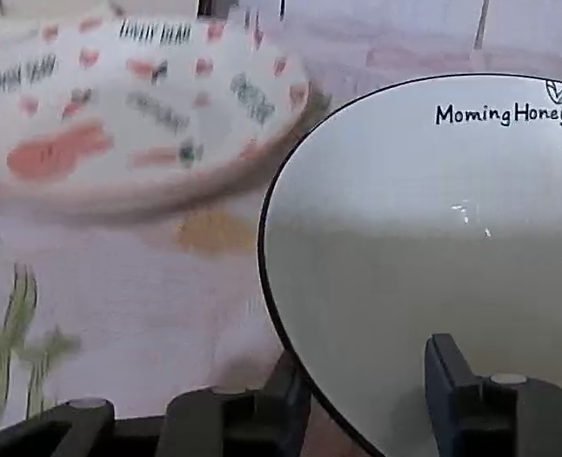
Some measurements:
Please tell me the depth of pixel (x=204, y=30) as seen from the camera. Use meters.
approximately 0.376m
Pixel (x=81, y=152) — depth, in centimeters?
approximately 30.6cm
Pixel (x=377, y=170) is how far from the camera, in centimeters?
approximately 21.0cm
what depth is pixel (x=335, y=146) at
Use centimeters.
approximately 20.4cm
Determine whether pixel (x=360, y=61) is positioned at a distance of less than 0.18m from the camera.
no
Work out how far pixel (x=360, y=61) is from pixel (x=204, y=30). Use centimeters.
approximately 10.6cm
